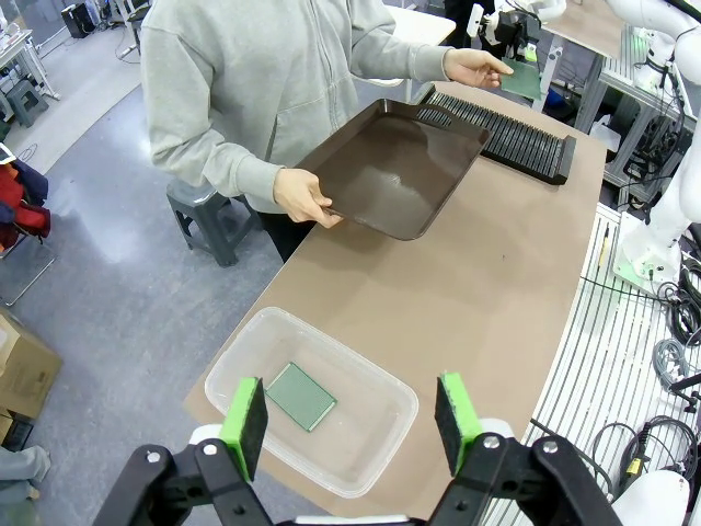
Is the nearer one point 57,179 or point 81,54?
point 57,179

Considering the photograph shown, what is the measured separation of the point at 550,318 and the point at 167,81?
869 mm

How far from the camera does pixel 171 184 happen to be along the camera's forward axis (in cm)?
161.6

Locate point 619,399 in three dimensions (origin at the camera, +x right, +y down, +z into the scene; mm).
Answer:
(659, 325, 775)

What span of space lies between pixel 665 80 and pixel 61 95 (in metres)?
4.90

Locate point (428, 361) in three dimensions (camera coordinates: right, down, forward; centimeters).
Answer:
(14.8, 17.8, 72.9)

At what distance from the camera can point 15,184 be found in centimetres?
163.6

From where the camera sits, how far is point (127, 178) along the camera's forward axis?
2.27m

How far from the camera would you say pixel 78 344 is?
66.81 inches

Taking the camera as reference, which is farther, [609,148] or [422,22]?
[609,148]

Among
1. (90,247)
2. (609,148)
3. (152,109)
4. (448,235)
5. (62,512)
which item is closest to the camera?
(152,109)

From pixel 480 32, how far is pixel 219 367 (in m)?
0.87

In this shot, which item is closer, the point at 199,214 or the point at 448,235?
the point at 448,235

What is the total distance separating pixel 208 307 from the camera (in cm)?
178.7

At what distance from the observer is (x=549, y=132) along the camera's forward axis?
3.327ft

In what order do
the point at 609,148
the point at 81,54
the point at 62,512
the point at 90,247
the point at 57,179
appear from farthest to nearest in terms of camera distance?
the point at 81,54
the point at 57,179
the point at 90,247
the point at 609,148
the point at 62,512

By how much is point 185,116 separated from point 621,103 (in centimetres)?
250.8

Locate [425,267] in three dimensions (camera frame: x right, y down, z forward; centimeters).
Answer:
(15.8, 0.1, 82.8)

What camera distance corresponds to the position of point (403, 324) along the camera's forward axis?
30.25 inches

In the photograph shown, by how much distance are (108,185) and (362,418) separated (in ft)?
7.90

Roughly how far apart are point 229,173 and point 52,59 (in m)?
5.49

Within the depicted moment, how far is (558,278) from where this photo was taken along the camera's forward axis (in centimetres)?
79.8

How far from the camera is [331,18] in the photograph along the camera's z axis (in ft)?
2.29
